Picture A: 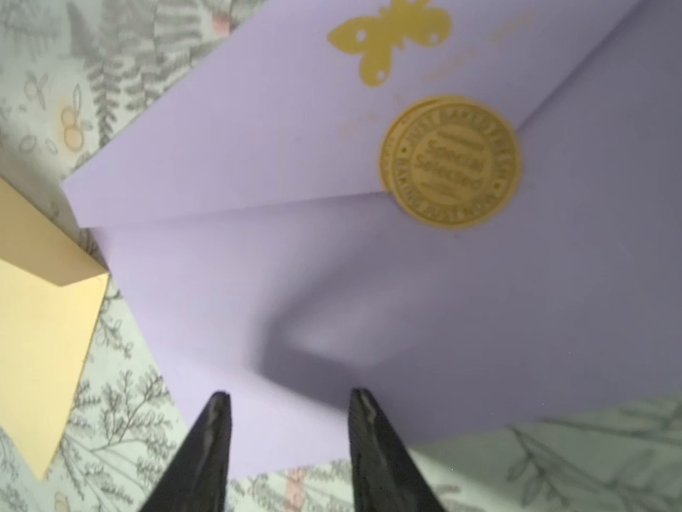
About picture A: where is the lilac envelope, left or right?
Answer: Right.
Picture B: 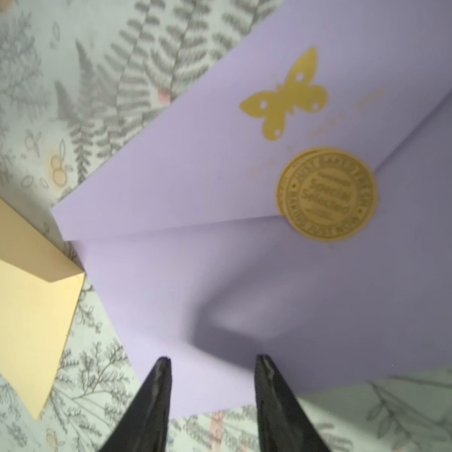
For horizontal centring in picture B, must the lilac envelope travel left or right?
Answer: Left.
